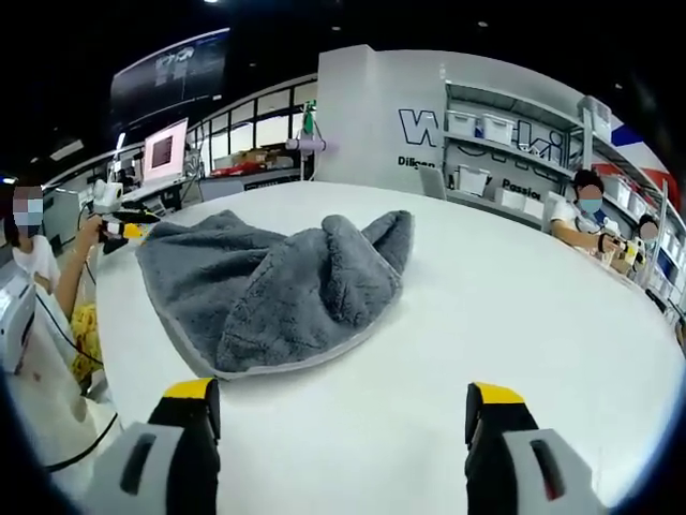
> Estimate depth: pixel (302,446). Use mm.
~110 millimeters
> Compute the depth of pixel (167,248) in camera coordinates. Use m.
~0.35 meters
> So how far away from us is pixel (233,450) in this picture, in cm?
~10 centimeters
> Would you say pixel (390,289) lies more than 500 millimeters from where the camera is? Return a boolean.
false
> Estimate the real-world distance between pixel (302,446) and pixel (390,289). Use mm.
~168 millimeters
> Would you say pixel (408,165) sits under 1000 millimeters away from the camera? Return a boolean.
false
